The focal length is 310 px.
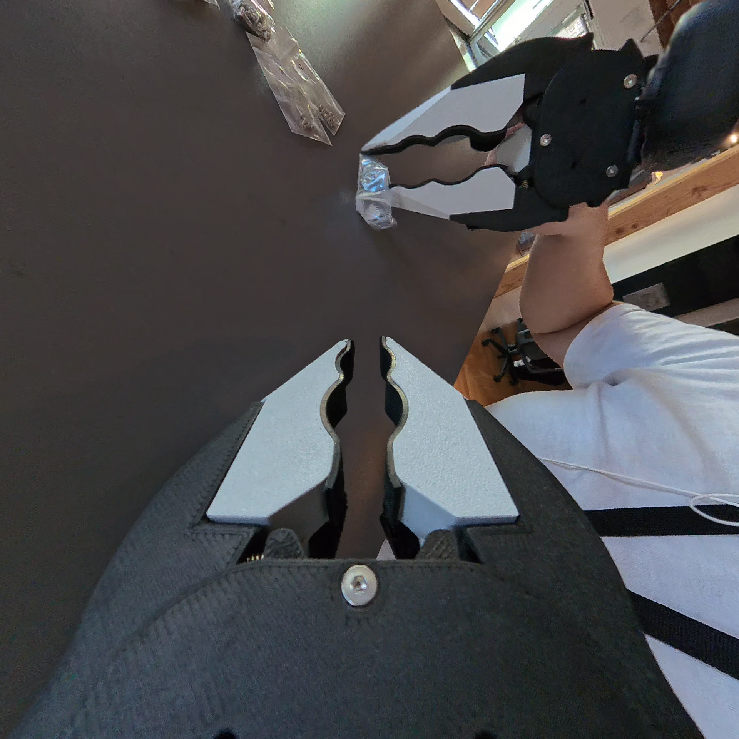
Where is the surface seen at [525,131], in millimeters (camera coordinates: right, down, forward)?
(99, -152, 197)

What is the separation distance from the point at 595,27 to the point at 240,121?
797.2 cm

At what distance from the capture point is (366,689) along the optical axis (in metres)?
0.040

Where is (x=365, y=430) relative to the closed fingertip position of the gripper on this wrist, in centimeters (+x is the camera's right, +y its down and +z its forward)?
(-0.2, 4.8, 1.7)

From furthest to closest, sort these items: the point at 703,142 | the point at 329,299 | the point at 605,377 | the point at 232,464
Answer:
the point at 605,377 → the point at 329,299 → the point at 703,142 → the point at 232,464

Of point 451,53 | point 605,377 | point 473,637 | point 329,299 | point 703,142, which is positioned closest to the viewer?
point 473,637

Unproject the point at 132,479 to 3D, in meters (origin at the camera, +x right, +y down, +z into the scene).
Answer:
(-0.073, 0.034, 0.096)

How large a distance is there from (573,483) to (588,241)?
22.2 cm

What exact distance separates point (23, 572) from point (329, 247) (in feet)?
0.596

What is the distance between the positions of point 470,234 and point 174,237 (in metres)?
0.349

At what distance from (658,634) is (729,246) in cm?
547.1

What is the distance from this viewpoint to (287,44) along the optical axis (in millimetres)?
216

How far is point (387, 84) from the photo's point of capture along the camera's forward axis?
33.4 cm

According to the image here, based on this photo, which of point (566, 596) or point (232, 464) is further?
point (232, 464)

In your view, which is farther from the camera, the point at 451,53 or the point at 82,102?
the point at 451,53

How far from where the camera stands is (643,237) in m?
4.475

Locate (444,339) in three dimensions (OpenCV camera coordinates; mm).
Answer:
(64, -26, 264)

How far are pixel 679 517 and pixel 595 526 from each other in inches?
1.75

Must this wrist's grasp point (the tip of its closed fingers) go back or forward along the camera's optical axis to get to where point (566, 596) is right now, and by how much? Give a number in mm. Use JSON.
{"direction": "back", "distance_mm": 101}

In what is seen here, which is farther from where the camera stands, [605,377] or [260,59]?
[605,377]

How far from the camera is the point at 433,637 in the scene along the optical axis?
4.5 centimetres

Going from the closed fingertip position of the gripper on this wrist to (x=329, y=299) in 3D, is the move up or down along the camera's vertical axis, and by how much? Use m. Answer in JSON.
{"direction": "up", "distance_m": 0.026}

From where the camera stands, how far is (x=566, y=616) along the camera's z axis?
4.9 centimetres

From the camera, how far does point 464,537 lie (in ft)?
0.202

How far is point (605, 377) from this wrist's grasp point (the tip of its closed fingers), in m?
0.282

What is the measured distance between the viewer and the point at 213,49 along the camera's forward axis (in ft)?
0.560

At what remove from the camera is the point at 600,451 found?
232mm
